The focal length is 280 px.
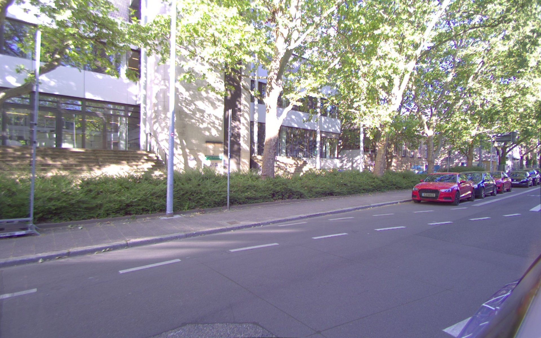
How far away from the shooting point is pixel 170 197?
7.95 meters

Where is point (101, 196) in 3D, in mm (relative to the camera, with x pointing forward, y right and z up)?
(7595, -4499, -806)

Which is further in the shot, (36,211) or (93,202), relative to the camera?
(93,202)

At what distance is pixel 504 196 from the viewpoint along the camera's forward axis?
15498mm

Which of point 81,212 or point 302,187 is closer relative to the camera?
point 81,212

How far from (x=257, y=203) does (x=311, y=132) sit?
28.1m

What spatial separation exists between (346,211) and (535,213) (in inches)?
241

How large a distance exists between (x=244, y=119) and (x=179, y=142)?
16.7 ft

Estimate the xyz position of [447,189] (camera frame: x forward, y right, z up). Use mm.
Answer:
(11938, 7701, -978)

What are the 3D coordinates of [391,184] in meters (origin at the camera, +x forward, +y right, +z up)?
(16.59, 7.37, -1.10)

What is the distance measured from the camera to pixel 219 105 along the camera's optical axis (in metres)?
18.3

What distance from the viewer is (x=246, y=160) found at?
780 inches

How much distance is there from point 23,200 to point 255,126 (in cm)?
1632

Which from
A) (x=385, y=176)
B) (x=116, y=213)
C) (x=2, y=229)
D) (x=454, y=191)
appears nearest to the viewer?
(x=2, y=229)

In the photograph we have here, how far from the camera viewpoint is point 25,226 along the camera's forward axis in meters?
5.70

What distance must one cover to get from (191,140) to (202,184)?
8.13 m

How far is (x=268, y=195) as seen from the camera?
1062 cm

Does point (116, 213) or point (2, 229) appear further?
point (116, 213)

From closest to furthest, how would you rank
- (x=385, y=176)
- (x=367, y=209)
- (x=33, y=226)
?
1. (x=33, y=226)
2. (x=367, y=209)
3. (x=385, y=176)

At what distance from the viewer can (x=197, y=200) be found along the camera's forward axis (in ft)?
29.3

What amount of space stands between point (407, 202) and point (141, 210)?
11213mm

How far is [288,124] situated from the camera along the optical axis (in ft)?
95.4

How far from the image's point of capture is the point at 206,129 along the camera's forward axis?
58.1ft
